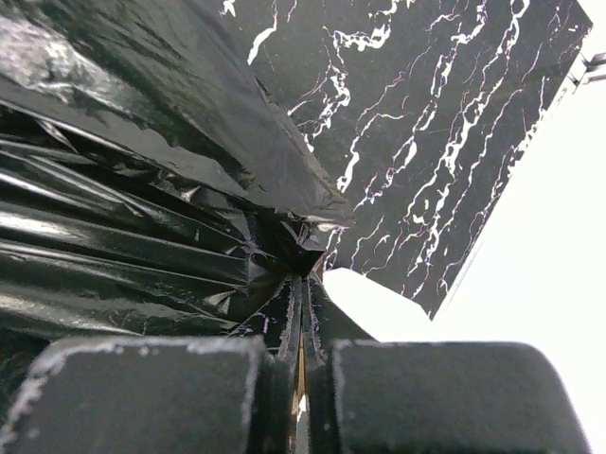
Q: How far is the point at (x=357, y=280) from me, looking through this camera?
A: 36 cm
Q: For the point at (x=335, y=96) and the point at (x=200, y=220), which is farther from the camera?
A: the point at (x=335, y=96)
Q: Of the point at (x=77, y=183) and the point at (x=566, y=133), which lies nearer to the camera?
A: the point at (x=77, y=183)
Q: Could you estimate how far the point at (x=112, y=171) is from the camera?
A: 23 cm
